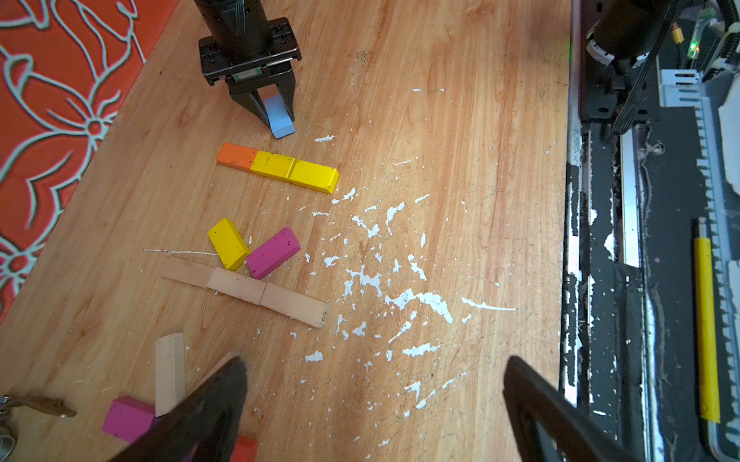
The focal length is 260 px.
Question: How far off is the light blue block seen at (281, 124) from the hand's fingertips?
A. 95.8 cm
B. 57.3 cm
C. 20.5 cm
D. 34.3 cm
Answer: D

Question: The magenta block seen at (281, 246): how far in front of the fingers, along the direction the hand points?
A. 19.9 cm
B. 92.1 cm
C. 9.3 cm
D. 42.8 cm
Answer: A

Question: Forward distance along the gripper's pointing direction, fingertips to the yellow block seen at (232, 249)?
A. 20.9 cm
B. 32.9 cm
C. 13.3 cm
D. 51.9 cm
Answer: A

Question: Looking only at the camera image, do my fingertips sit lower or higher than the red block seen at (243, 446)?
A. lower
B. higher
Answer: B

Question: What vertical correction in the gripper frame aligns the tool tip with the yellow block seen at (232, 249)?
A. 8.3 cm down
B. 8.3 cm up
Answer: A

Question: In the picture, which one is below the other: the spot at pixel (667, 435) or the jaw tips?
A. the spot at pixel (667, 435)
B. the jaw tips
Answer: A

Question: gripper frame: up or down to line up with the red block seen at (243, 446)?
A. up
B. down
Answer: B

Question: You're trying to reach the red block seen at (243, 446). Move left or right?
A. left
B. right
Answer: A

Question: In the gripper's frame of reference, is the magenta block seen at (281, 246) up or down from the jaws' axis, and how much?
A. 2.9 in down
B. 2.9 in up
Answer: A

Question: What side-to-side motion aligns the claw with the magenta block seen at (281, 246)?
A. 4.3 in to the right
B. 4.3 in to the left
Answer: B

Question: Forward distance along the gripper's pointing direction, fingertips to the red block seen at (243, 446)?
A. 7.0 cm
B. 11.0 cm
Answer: A

